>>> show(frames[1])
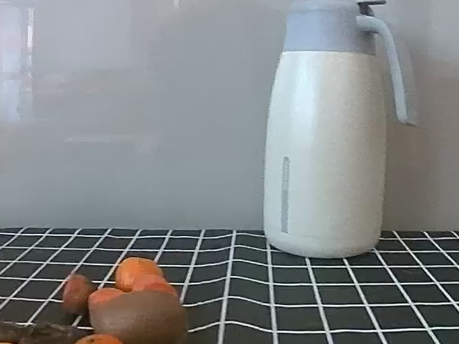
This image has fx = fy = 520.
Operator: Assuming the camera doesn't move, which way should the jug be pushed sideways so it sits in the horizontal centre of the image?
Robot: left
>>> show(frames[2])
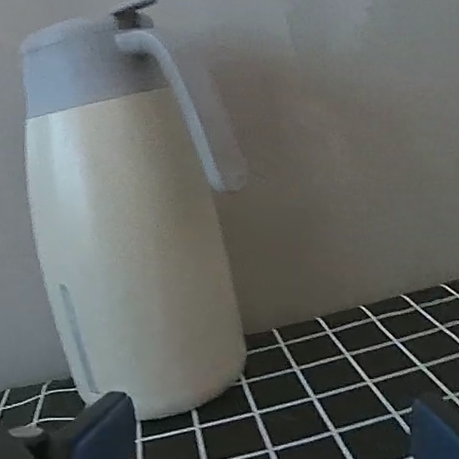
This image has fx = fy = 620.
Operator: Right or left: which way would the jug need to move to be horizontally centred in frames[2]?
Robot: right
